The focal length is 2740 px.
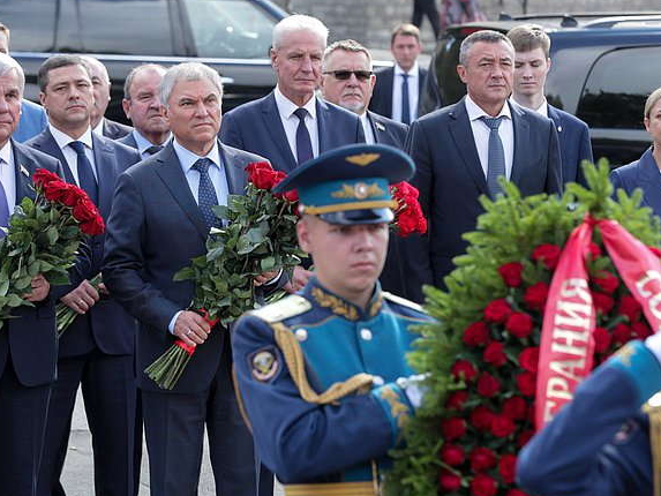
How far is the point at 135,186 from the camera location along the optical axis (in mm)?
10846

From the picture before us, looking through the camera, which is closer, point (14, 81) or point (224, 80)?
point (14, 81)

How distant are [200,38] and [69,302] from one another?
13162 millimetres

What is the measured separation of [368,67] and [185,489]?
4.85 m

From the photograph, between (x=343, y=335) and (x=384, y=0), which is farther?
(x=384, y=0)

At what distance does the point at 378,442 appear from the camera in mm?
6473

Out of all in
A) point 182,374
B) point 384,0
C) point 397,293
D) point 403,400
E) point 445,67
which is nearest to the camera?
point 403,400

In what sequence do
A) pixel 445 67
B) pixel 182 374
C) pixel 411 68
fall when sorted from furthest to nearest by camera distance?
pixel 411 68 > pixel 445 67 > pixel 182 374

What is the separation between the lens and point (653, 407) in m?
5.64

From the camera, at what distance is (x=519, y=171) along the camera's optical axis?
1269cm

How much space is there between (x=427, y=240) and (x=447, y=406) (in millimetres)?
6362

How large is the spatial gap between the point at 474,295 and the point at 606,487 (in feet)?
3.18

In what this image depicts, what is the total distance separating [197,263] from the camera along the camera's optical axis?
10689mm

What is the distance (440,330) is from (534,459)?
3.63 ft

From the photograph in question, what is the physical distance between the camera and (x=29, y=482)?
10929 millimetres

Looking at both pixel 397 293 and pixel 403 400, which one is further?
pixel 397 293

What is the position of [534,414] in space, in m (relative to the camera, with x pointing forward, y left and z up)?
(6.19, -0.46, -0.38)

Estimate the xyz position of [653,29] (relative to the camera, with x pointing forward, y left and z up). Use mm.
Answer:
(18318, -2160, 1462)

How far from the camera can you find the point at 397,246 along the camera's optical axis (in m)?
12.7

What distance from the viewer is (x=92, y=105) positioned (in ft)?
42.2

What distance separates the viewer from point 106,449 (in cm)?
1247

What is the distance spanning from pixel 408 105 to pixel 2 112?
12894 mm

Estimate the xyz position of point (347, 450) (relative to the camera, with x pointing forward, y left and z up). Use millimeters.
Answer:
(6497, -41, -481)
